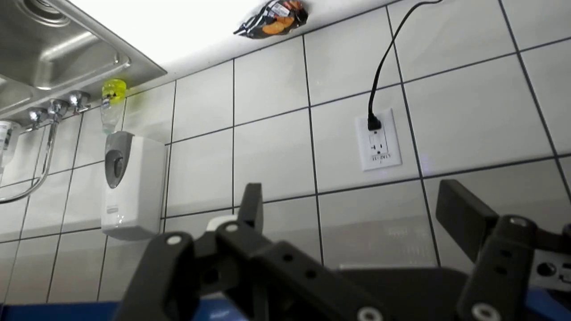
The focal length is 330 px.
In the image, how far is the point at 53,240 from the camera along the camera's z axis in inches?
36.39

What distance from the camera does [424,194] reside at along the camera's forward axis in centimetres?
58.3

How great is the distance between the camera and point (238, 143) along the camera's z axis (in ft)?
2.575

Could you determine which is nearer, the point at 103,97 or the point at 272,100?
the point at 272,100

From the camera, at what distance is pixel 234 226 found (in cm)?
11.8

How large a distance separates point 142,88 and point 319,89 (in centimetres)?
57.2

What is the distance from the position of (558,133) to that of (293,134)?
0.471 metres

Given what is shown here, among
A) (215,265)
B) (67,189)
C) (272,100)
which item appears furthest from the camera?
(67,189)

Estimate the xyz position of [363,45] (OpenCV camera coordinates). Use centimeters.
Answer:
(17.0, -25.9, 73.4)

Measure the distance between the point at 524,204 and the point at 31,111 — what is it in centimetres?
130.7

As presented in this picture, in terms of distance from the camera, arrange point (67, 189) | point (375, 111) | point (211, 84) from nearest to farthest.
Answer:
point (375, 111) → point (211, 84) → point (67, 189)

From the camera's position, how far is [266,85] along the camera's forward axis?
0.809m

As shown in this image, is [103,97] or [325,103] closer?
[325,103]

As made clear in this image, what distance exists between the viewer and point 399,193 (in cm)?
60.2

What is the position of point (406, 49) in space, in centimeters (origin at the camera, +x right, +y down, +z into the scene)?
(24.9, -23.5, 68.9)

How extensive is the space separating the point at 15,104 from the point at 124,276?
2.240ft

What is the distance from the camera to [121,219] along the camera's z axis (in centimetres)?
73.6

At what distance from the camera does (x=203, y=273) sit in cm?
11.5

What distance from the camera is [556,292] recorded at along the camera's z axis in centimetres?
11.6

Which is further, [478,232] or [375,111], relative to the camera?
[375,111]

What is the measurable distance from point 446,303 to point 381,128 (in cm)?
59.6

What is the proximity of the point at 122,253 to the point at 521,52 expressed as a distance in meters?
0.958

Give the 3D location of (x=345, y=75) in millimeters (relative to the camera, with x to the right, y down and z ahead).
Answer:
(130, -192, 727)
